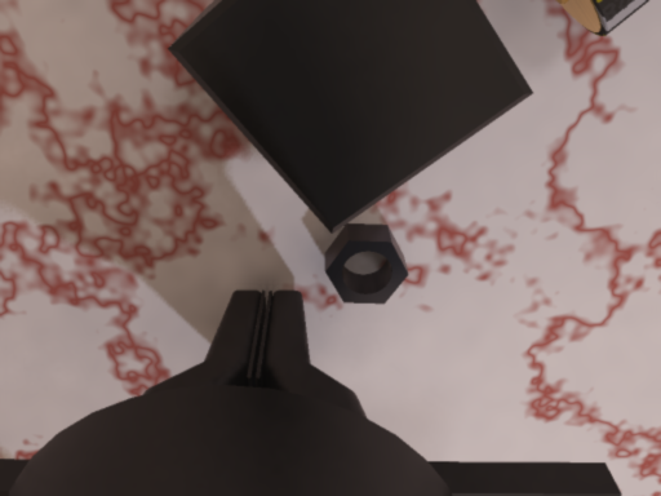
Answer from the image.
Could you figure out which of the nut seen at (371, 282) and the block seen at (351, 88) is farther away?
Answer: the nut
Would you say the point at (657, 438) or the point at (305, 231) is farther from the camera?
Answer: the point at (657, 438)
How far off is the point at (44, 354) from whoever took this picture (cm)? No need to be exact.
Answer: approximately 13 centimetres
How far away from the viewer does the point at (288, 39) sit (cm)? No need to be exact.
Answer: approximately 7 centimetres
Camera distance of the point at (660, 491) (cm)? No need to be exact.
Answer: approximately 15 centimetres
